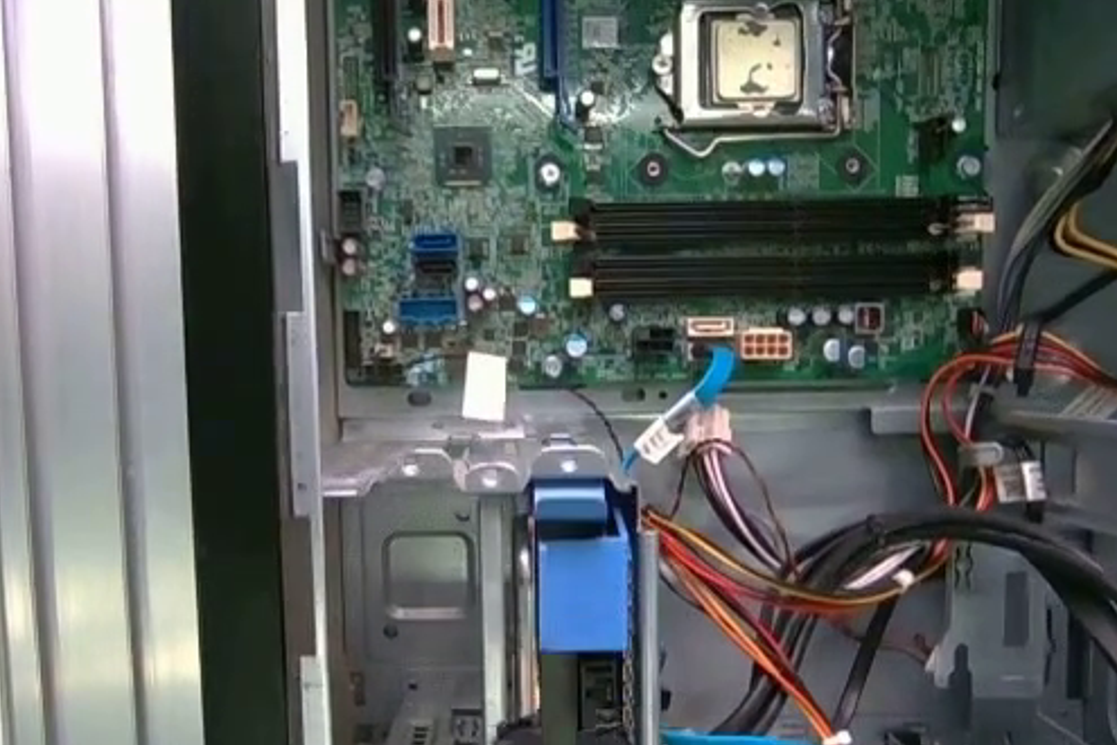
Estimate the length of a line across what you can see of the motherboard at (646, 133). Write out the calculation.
True span: about 25.0 cm
Edges: (335, 133), (984, 133)
Apparent span = 984 - 335 = 649 px
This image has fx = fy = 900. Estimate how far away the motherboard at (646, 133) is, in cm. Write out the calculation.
Depth = focal length * true span / apparent span = 900 * 25.0 / 649 = 34.7 cm
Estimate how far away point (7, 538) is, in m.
0.379
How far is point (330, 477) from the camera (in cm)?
22.0
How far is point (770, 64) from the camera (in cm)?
33.6
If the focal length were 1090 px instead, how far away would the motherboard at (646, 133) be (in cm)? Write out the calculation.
Depth = focal length * true span / apparent span = 1090 * 25.0 / 649 = 42.0 cm
